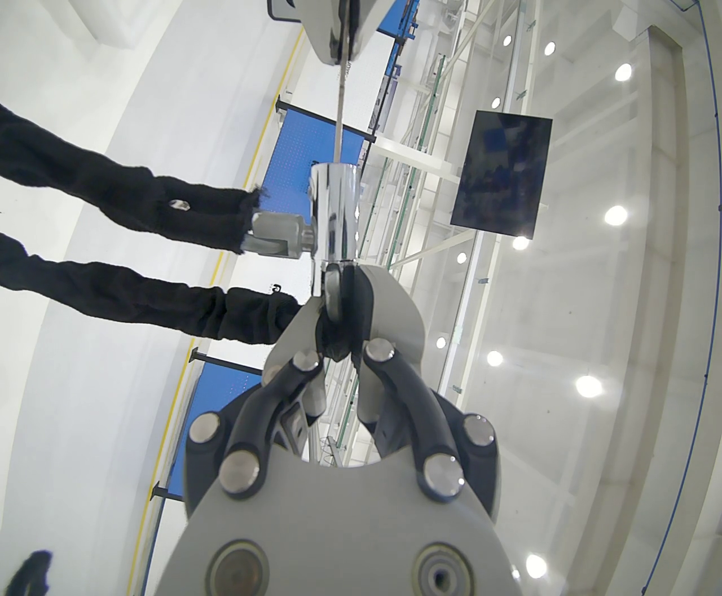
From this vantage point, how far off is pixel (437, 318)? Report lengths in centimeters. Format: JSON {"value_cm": 440.4}
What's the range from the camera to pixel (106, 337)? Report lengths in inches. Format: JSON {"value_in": 53.2}
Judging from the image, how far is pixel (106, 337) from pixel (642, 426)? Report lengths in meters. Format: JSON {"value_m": 5.119}
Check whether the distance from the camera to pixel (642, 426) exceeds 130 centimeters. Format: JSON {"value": true}
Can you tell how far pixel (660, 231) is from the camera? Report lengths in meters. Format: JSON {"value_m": 2.942}
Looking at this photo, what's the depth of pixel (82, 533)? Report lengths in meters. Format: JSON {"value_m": 1.476}
